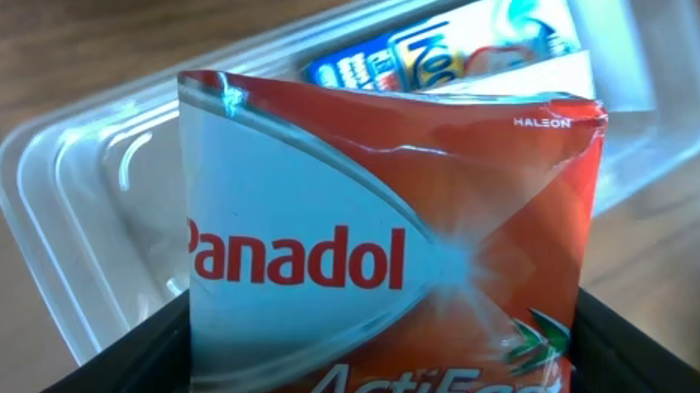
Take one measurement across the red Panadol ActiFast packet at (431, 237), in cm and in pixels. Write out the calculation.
Actual span ~ 6.1 cm
Opposite edges: (191, 234), (585, 240)
Span in pixels = sqrt((585 - 191)**2 + (240 - 234)**2) = 394 px
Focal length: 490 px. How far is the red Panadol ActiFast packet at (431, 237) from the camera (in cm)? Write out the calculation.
Depth = focal length * actual span / span in pixels = 490 * 6.1 / 394 = 7.6 cm
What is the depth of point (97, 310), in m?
0.258
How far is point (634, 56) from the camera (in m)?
0.294
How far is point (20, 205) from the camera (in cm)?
24.7
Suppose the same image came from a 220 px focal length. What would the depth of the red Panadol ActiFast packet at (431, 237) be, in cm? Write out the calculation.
Depth = focal length * actual span / span in pixels = 220 * 6.1 / 394 = 3.4 cm
